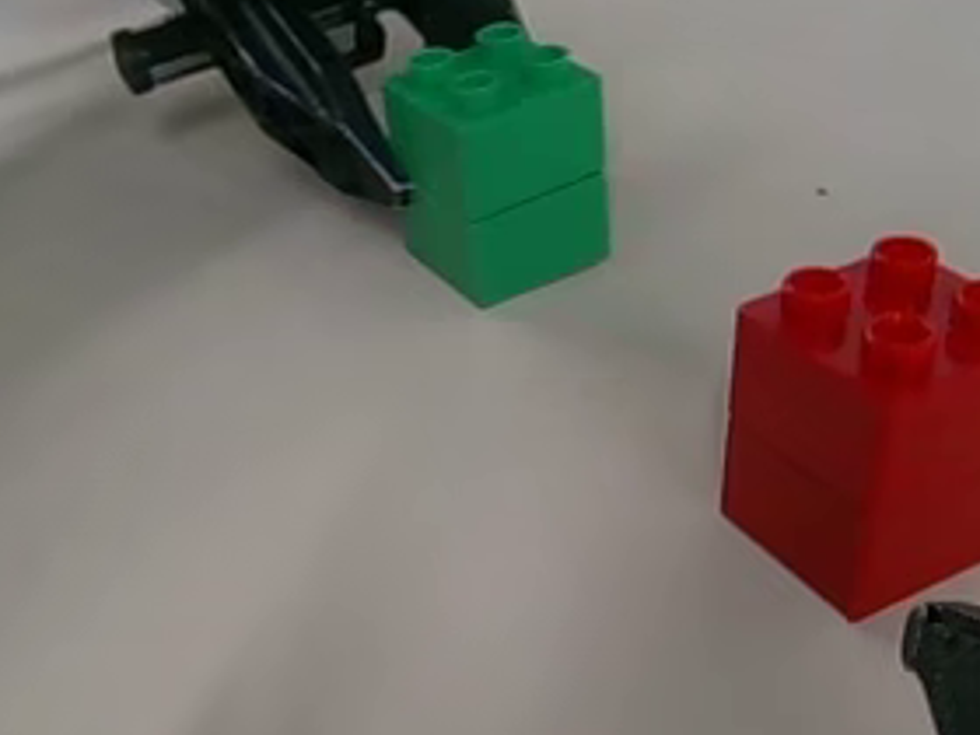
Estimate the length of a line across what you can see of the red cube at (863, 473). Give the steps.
True size: about 5.2 cm
Endpoints: (830, 601), (925, 242)
Apparent size = sqrt((925 - 830)^2 + (601 - 242)^2) = 371 px
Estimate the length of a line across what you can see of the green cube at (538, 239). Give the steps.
True size: about 3.8 cm
Endpoints: (420, 261), (606, 228)
Apparent size = sqrt((606 - 420)^2 + (261 - 228)^2) = 189 px
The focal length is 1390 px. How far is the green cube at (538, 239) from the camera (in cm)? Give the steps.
Distance = focal length * true size / apparent size = 1390 * 3.8 / 189 = 27.9 cm
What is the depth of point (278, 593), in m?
0.21
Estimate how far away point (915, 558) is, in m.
0.19
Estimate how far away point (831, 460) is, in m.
0.19
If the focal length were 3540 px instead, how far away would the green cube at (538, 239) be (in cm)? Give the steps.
Distance = focal length * true size / apparent size = 3540 * 3.8 / 189 = 71.2 cm
